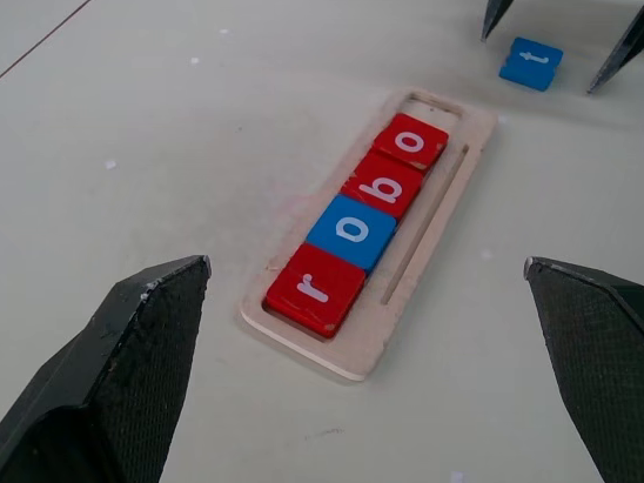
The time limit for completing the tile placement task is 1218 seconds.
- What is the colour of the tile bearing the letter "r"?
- The tile bearing the letter "r" is red.
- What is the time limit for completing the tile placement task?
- The time limit for the task is 1218 seconds.
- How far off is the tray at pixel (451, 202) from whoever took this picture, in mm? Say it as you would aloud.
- Two hundred twenty-two millimetres
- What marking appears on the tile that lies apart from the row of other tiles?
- The tile is marked with a white letter "t".
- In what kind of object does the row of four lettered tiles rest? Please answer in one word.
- Tray
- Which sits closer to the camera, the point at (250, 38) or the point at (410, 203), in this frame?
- The point at (410, 203)
